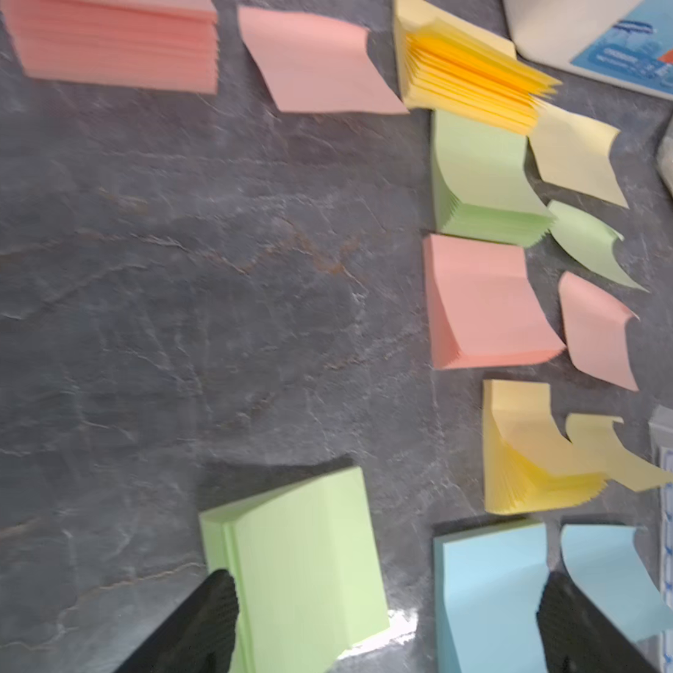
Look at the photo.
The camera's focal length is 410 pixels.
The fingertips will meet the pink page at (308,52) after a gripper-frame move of 40 mm left, 130 mm up and 214 mm forward.
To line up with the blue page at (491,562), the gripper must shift right.
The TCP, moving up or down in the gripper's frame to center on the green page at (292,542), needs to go 59 mm down.
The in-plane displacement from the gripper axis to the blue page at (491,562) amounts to 63 mm right and 111 mm down.
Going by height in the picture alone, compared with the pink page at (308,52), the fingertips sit lower.
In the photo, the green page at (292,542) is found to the left of the gripper.
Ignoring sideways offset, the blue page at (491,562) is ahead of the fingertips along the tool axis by 96 mm.
